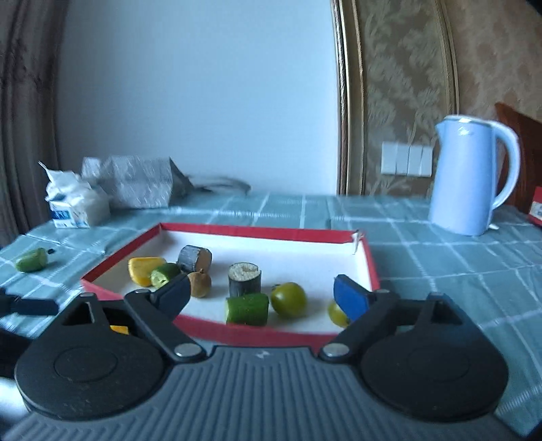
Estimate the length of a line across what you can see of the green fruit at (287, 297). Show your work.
True span ~ 3.7 cm
Endpoints: (285, 282), (292, 319)
Apparent span = sqrt((292 - 285)**2 + (319 - 282)**2) = 38 px
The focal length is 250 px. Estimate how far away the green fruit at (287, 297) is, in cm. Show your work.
Depth = focal length * true span / apparent span = 250 * 3.7 / 38 = 24.3 cm
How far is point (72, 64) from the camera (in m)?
0.770
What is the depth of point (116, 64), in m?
0.749
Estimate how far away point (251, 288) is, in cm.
24.5
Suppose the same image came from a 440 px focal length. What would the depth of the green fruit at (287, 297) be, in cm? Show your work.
Depth = focal length * true span / apparent span = 440 * 3.7 / 38 = 42.8 cm
